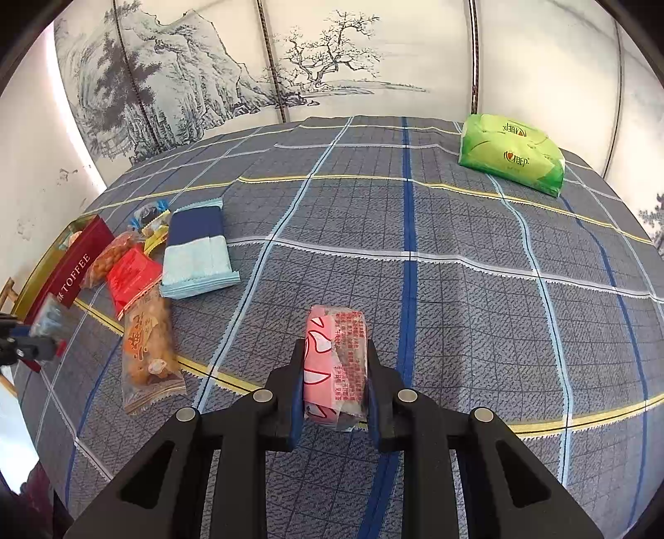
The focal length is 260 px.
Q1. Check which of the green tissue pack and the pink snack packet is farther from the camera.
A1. green tissue pack

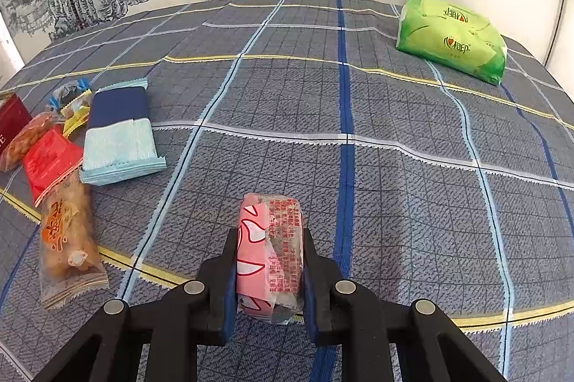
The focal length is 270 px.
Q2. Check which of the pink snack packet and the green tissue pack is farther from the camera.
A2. green tissue pack

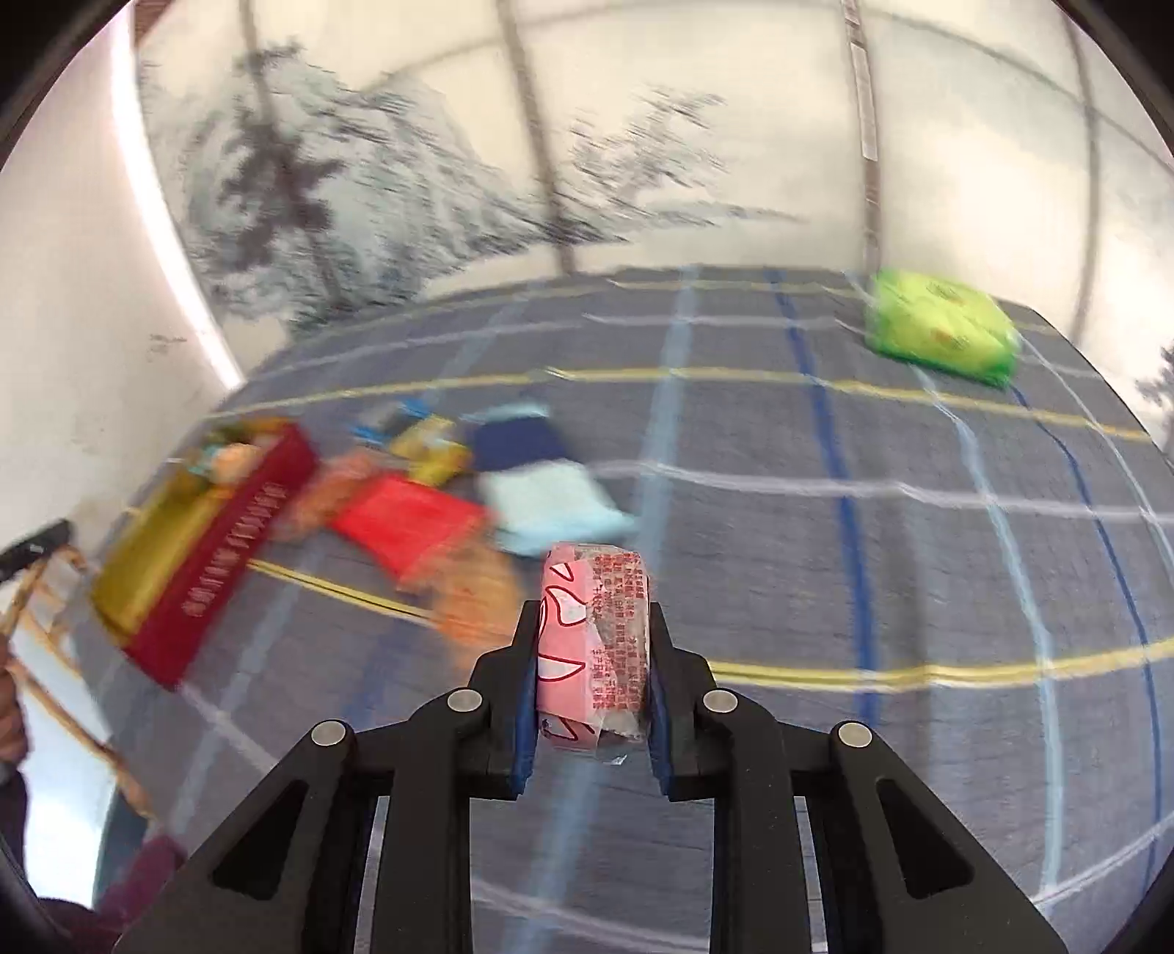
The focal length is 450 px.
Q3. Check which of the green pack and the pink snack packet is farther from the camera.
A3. green pack

